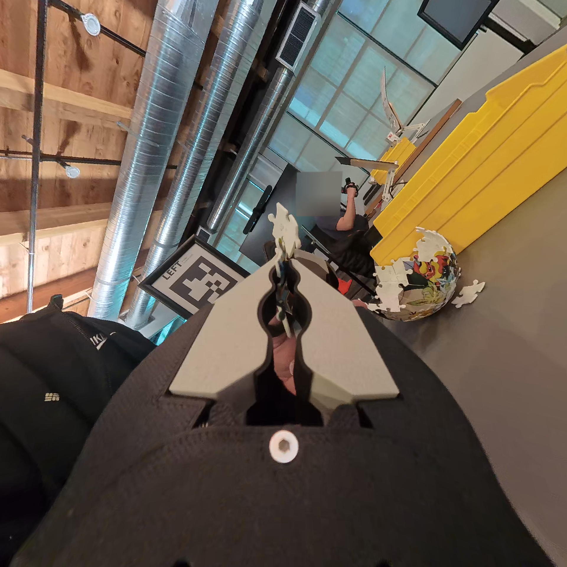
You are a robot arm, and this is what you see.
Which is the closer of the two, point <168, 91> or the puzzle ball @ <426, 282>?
The puzzle ball @ <426, 282>

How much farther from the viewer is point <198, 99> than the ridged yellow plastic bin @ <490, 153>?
2.79 m

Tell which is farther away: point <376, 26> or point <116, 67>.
Point <376, 26>

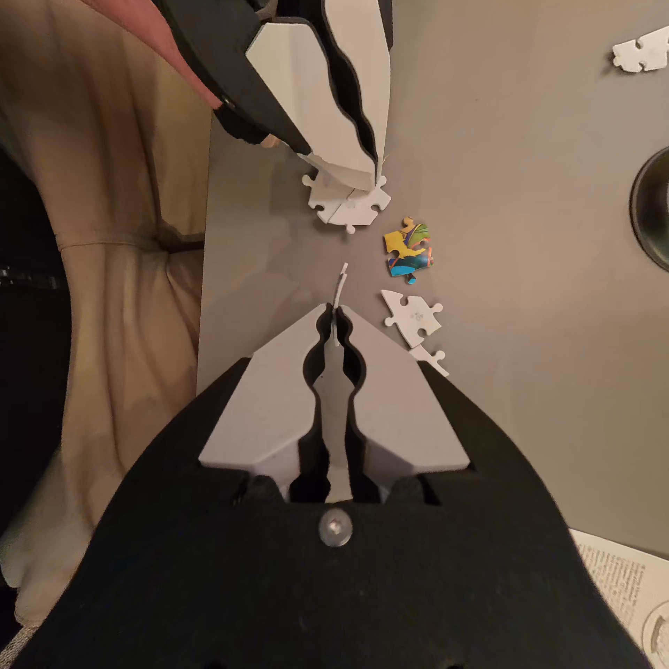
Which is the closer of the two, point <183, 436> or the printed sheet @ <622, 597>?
Point <183, 436>

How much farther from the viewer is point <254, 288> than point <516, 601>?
0.13 m

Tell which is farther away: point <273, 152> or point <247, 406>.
Point <273, 152>

